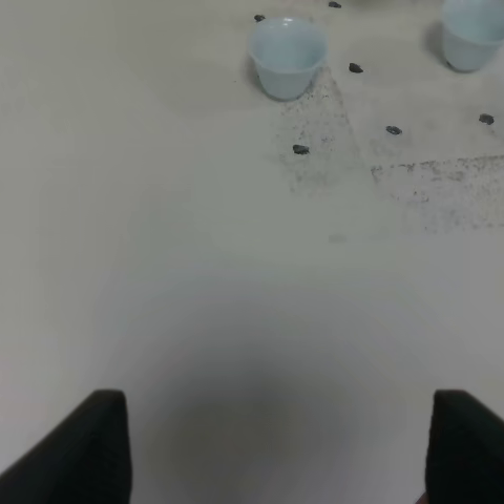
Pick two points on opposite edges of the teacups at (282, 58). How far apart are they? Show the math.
Real size: about 4.9 cm
Endpoints: (252, 58), (323, 58)
Size in pixels = 323 - 252 = 71 px
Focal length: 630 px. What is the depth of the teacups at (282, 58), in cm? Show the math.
Depth = focal length * real size / size in pixels = 630 * 4.9 / 71 = 43.5 cm
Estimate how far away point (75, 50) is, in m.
0.484
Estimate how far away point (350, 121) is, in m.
0.456
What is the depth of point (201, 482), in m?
0.320
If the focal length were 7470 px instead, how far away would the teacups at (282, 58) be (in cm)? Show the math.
Depth = focal length * real size / size in pixels = 7470 * 4.9 / 71 = 515.5 cm
